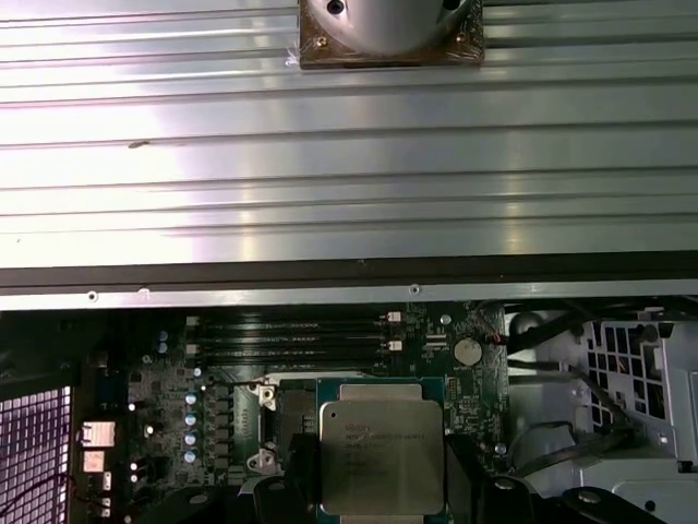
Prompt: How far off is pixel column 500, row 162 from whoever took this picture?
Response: 0.365 m

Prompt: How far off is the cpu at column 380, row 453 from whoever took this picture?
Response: 0.149 m

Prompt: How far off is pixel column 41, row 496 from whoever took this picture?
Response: 0.263 m

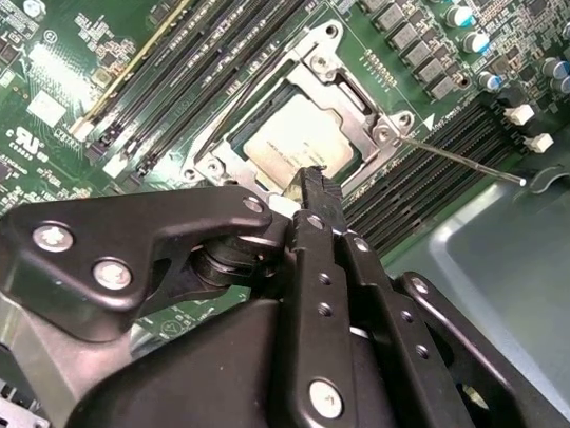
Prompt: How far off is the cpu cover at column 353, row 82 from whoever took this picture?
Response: 0.187 m

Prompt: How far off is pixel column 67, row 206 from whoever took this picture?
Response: 0.082 m

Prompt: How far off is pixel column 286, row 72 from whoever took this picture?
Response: 0.188 m

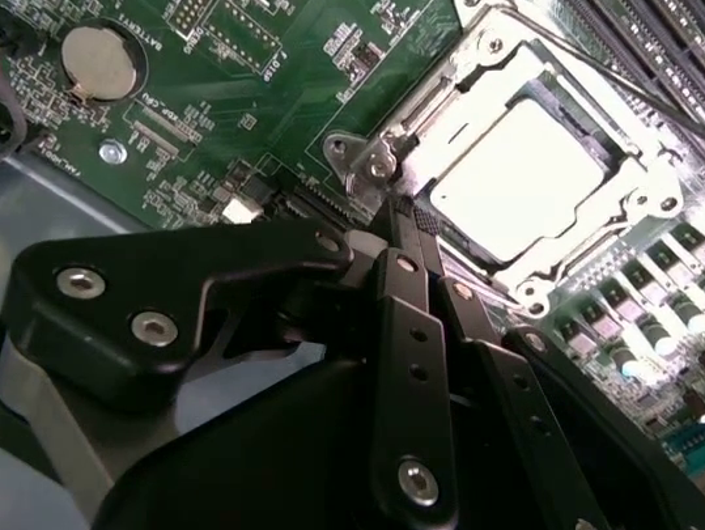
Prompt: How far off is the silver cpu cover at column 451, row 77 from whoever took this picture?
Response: 0.141 m

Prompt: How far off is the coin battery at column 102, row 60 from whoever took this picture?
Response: 0.140 m

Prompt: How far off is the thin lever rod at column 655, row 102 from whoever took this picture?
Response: 0.145 m

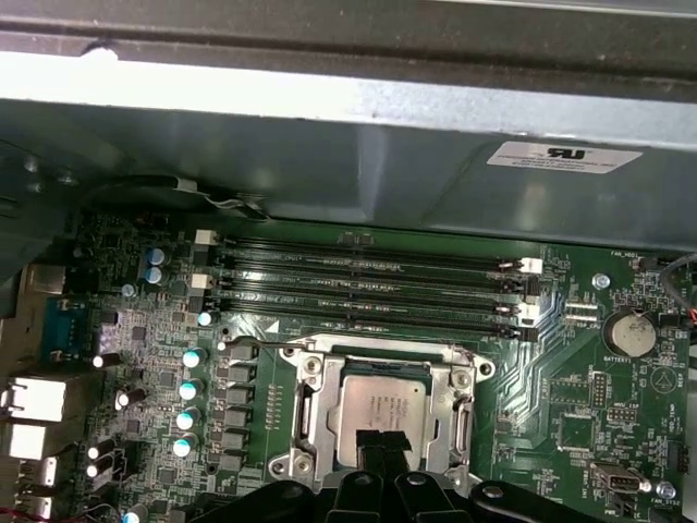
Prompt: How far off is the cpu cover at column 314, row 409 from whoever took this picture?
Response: 0.199 m

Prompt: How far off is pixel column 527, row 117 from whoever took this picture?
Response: 0.061 m

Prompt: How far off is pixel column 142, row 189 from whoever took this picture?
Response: 0.172 m

